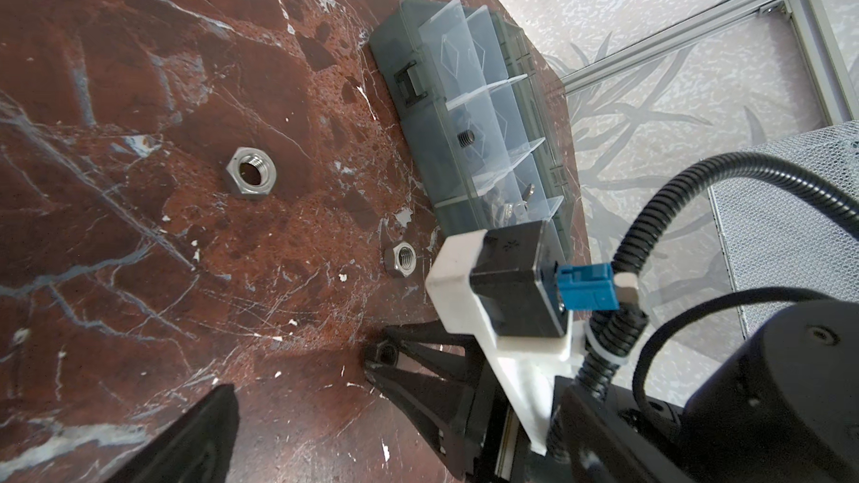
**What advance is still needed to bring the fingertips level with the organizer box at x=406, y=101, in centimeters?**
about 21.6 centimetres

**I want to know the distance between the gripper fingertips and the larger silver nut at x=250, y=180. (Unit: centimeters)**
about 13.9 centimetres

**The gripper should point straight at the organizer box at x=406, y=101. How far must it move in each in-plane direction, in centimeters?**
right 0.7 centimetres and up 5.3 centimetres

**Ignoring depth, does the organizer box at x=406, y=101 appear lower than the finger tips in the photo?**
no

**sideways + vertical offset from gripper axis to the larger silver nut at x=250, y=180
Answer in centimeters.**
left 8.3 centimetres and up 2.8 centimetres

